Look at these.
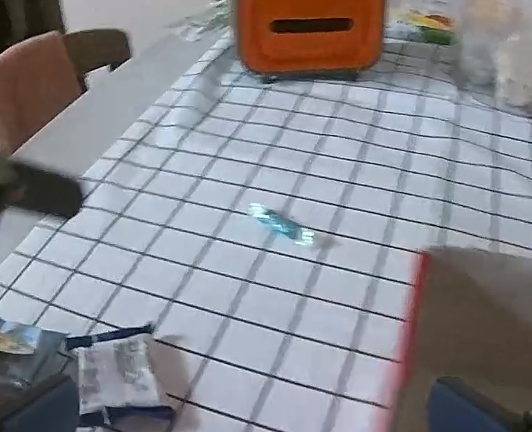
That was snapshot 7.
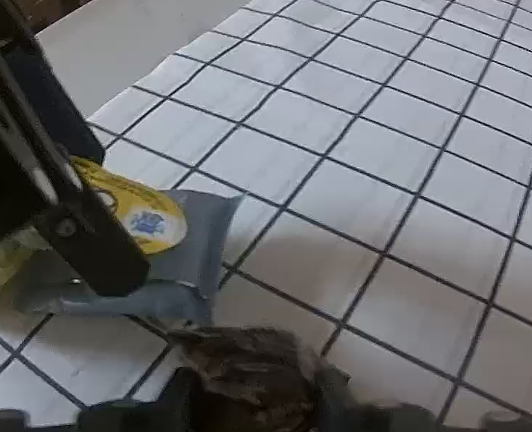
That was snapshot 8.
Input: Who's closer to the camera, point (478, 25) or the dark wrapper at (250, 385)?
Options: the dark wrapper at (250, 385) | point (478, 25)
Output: the dark wrapper at (250, 385)
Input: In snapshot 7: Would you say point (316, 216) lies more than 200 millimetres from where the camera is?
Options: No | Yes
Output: Yes
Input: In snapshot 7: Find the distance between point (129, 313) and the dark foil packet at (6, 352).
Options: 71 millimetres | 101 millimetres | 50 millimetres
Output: 101 millimetres
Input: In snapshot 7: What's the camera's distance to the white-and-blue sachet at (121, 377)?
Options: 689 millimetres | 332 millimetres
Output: 332 millimetres
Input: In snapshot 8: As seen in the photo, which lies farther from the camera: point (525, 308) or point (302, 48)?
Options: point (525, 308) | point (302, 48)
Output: point (302, 48)
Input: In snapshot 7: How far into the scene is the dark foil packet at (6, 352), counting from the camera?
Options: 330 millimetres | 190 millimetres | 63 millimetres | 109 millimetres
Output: 330 millimetres
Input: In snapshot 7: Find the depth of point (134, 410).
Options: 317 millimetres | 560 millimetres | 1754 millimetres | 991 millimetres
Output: 317 millimetres
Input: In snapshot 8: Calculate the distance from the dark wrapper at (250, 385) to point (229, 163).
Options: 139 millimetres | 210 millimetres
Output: 139 millimetres
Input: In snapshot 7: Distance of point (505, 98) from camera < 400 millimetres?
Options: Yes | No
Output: No
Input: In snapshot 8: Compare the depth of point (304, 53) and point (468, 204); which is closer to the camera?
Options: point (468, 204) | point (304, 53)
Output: point (468, 204)
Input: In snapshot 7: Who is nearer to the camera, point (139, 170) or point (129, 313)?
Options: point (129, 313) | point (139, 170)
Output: point (129, 313)
